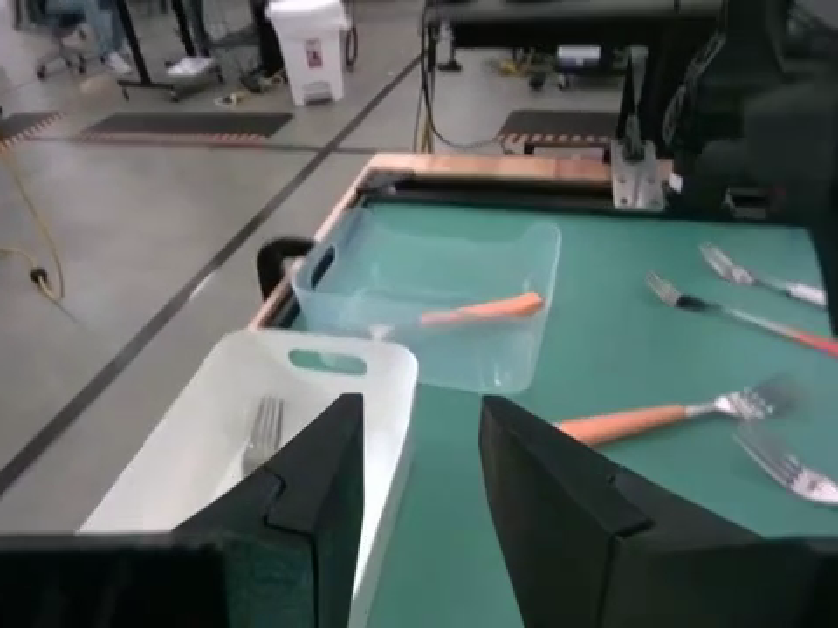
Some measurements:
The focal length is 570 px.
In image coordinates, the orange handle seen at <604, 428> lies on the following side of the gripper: right.
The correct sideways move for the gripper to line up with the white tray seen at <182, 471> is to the left.
